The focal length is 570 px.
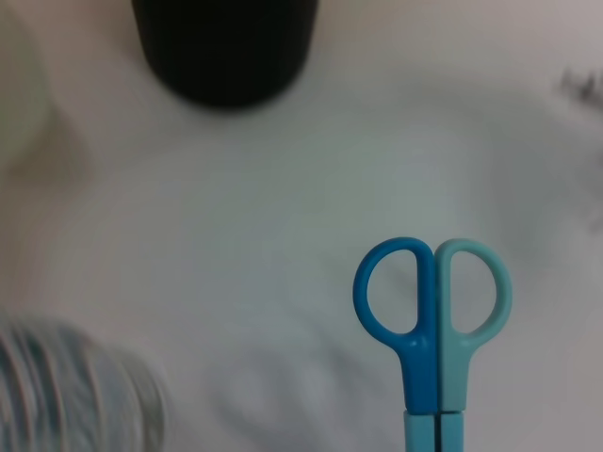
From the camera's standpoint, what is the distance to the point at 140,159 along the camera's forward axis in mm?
387

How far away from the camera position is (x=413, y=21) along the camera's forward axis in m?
0.436

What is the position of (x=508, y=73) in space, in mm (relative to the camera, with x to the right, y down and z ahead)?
(156, -114, 425)

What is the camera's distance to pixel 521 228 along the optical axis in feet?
1.309

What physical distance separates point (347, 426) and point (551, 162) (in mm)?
233

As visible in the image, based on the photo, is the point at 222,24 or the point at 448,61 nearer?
the point at 222,24

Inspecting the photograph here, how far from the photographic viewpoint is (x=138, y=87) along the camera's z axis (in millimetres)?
401

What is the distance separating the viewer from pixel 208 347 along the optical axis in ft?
1.174

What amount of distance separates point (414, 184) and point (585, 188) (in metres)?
0.119

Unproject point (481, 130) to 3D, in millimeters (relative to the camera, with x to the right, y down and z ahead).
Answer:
(134, -71, 415)

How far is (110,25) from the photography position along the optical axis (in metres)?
0.414

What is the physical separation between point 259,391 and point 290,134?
0.572 feet

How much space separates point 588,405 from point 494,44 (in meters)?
0.260

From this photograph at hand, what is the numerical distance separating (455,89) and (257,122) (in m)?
0.146

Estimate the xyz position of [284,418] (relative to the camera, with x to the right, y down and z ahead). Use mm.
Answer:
(-6, 114, 344)

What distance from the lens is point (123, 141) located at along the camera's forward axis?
1.275ft

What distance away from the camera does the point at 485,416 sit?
0.350 metres

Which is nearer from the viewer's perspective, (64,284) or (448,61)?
(64,284)

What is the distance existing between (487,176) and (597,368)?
14.3 cm

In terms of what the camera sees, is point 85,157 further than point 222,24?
Yes

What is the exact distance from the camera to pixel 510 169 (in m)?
0.410
